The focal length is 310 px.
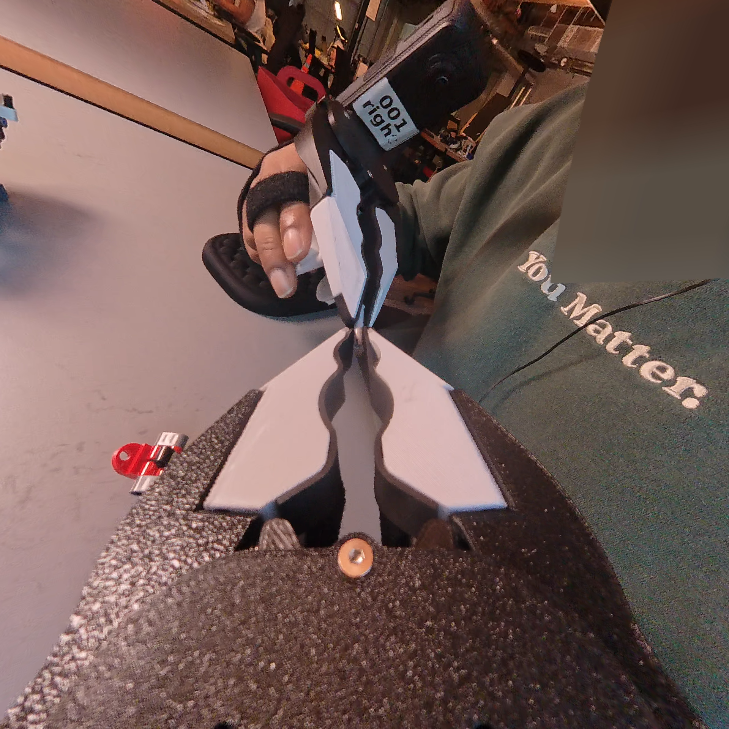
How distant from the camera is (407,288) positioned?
1.887 meters

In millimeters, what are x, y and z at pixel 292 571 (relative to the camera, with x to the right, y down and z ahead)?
(-12, 34, 50)

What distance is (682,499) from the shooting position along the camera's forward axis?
142 mm

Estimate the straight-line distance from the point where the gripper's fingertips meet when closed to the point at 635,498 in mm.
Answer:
158

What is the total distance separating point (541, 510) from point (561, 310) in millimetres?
182

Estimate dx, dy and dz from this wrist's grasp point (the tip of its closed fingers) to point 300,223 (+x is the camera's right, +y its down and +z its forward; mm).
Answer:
(-34, -61, 11)

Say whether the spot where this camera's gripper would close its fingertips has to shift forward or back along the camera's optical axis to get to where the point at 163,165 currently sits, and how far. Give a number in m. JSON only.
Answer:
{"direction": "forward", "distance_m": 0.257}

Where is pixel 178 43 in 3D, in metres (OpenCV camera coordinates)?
(-0.479, -0.827, 0.787)

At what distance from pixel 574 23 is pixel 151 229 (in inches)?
261.32

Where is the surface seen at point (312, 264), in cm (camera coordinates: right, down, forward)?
(-2.9, -5.6, 17.2)

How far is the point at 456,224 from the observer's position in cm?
32.7

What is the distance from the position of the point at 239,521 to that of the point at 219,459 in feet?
0.060

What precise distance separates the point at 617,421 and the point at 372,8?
675.2cm

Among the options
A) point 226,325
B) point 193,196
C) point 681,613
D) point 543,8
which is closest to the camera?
point 681,613

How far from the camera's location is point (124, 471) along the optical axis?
5.98 inches

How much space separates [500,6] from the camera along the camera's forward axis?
459.2 cm

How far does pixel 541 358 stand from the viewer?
0.663ft

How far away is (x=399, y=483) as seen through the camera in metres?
0.069

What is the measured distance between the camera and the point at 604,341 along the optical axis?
18.1 centimetres

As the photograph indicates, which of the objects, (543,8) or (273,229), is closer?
(273,229)

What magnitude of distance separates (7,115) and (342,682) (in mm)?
405

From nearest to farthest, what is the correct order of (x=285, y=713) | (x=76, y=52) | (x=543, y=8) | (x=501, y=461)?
(x=285, y=713), (x=501, y=461), (x=76, y=52), (x=543, y=8)

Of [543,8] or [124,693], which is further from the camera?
[543,8]

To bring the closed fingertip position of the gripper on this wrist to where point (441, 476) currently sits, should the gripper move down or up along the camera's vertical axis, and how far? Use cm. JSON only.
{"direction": "down", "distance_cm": 4.0}

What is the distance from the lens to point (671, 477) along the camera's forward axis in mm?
146

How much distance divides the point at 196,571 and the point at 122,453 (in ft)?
0.516
